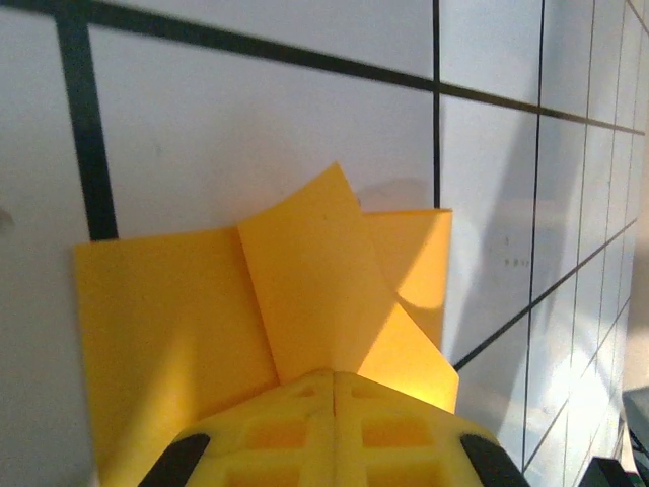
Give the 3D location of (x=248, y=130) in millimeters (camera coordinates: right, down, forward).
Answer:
(-14, -22, 77)

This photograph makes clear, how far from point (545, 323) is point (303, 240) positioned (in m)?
0.208

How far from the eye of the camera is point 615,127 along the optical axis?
1.099ft

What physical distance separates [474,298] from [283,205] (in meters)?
0.108

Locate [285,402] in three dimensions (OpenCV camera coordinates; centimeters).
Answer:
(-0.7, 2.9, 7.5)

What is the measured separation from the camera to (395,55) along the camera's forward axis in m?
0.107

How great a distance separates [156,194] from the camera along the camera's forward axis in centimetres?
6.5

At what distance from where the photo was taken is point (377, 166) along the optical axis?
0.106 meters

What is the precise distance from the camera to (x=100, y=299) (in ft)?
0.198

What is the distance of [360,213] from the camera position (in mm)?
93

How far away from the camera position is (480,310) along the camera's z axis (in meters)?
0.164

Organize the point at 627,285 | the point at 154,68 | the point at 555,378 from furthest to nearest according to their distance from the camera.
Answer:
the point at 627,285, the point at 555,378, the point at 154,68

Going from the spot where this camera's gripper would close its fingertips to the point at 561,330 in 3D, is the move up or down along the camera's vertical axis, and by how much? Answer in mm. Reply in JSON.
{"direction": "down", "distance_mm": 22}

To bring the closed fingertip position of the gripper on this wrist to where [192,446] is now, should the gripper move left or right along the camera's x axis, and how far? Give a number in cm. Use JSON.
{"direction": "left", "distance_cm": 2.1}

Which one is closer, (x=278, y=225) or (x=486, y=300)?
(x=278, y=225)

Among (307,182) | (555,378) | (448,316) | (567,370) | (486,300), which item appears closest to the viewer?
(307,182)

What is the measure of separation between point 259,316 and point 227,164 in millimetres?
30

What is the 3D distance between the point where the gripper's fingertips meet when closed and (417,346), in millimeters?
34

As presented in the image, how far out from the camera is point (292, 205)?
81 mm

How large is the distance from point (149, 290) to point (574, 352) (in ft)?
1.081

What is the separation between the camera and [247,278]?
0.079 m

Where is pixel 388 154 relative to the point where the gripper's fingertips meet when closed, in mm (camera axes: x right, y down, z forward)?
(17, -59, 16)

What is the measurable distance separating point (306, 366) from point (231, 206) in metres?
0.038

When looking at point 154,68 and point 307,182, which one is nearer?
point 154,68

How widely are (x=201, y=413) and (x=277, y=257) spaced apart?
0.032 meters

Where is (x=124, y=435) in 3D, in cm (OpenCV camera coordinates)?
(-3.3, 3.1, 6.5)

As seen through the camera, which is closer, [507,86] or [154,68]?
[154,68]
